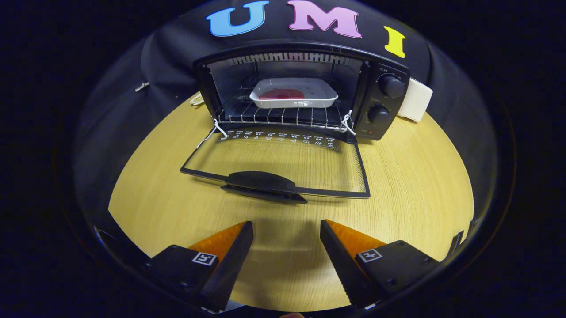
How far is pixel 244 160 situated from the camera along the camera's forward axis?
23.2 centimetres

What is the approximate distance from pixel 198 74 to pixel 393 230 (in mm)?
404

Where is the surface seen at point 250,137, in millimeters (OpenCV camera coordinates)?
(-70, -61, 266)

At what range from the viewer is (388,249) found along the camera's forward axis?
60 mm

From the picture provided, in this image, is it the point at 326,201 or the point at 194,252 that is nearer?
the point at 194,252

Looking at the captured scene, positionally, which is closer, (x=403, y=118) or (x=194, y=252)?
(x=194, y=252)

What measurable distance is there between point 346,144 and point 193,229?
30.3cm

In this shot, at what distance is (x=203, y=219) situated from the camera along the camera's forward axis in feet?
0.56

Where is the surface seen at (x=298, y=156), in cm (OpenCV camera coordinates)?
(1.9, -1.5, 23.3)

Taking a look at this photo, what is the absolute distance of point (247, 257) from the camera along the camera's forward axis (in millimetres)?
139

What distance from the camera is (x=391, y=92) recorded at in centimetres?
13.5

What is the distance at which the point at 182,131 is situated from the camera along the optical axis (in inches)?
12.04

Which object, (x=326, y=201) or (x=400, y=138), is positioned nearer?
(x=326, y=201)

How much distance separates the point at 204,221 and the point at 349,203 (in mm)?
206

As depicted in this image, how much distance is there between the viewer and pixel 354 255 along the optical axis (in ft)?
0.23

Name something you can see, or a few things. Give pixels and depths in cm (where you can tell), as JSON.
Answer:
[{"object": "wire rack", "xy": [278, 115]}, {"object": "pale cord", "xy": [194, 100]}, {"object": "dark handle", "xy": [260, 183], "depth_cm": 16.7}, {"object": "wooden table", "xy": [419, 190]}, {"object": "black toaster oven", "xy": [380, 70]}, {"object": "white rectangular dish", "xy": [294, 92]}]

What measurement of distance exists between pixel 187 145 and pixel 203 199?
166 millimetres

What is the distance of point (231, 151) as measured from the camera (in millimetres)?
245
